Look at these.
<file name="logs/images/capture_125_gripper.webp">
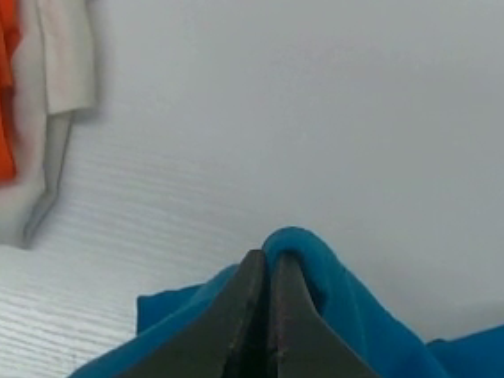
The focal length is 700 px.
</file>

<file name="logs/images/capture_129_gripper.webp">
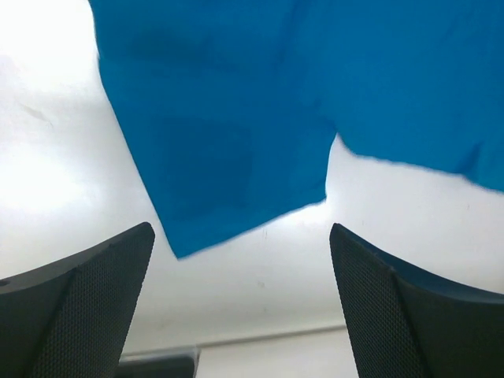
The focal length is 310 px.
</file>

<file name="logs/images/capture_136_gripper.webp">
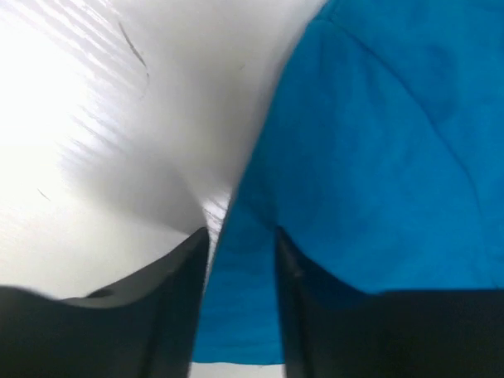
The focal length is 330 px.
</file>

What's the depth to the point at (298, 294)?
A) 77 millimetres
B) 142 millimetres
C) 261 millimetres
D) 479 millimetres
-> A)
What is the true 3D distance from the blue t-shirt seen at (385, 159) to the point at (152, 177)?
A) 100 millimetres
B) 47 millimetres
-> A)
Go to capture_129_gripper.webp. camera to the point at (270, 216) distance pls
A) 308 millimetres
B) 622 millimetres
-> A)
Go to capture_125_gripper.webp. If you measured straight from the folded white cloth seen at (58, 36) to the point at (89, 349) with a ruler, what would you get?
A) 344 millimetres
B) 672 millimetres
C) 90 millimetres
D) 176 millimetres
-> D)
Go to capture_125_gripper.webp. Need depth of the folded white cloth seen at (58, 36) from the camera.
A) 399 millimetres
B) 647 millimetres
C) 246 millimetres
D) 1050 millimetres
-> A)
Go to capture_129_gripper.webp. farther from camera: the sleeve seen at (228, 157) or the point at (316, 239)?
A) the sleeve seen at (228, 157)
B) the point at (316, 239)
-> B)
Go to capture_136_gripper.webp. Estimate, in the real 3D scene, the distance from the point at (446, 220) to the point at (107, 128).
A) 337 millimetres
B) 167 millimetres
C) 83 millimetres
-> B)
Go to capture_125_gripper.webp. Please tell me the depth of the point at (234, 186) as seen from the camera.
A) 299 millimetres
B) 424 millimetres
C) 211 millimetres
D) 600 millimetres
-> B)
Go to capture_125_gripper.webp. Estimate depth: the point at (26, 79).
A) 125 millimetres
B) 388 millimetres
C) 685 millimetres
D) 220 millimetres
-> B)
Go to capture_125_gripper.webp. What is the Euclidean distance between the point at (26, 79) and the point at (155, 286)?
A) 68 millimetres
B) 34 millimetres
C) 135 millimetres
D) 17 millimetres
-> C)
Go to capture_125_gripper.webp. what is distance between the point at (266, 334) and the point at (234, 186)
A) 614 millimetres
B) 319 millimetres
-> B)
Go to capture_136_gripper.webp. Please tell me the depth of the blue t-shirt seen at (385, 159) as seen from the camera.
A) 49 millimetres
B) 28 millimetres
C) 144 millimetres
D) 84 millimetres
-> C)
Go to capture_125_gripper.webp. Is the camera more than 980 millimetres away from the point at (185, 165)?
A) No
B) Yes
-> A)
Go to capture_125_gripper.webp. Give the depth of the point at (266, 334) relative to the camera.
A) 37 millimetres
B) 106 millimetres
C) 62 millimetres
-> B)
